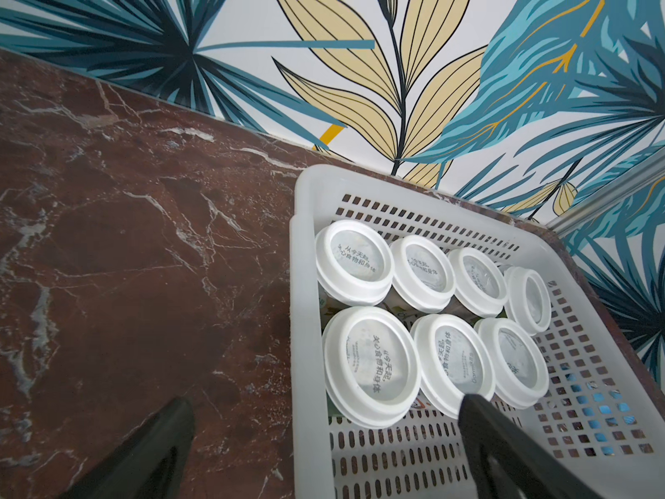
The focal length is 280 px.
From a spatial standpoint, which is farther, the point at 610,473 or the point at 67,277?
the point at 610,473

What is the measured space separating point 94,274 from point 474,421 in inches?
10.16

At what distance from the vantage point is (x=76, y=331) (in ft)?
0.612

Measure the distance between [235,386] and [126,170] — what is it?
0.218 m

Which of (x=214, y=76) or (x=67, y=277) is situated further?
(x=214, y=76)

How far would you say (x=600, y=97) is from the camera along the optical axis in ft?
1.566

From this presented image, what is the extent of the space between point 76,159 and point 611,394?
1.824 ft

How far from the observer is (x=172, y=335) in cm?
21.2

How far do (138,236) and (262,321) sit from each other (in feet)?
0.420

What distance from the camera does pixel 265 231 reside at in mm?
305

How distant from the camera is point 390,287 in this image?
248mm

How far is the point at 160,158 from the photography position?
0.290 m

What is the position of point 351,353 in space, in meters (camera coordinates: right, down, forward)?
(0.012, 0.065, 0.186)

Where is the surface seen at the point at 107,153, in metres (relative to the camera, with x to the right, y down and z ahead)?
(-0.219, -0.087, 0.266)

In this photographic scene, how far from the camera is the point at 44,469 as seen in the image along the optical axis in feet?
0.493

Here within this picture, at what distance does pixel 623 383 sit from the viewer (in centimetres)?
28.0

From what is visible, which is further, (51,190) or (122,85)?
(122,85)

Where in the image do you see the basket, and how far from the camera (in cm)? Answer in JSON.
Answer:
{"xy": [307, 186], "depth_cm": 20.8}
